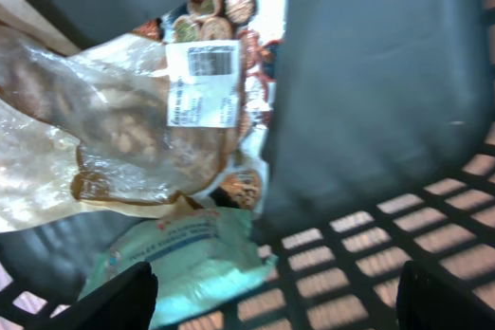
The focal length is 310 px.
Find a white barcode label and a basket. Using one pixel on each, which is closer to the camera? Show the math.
White barcode label: pixel (203, 64), depth: about 16.1 cm
Basket: pixel (416, 148), depth: about 23.3 cm
Comparison: 16.1 < 23.3
Closer: white barcode label
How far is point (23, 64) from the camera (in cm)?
15.1
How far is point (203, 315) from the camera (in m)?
0.17
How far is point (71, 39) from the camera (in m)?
0.19
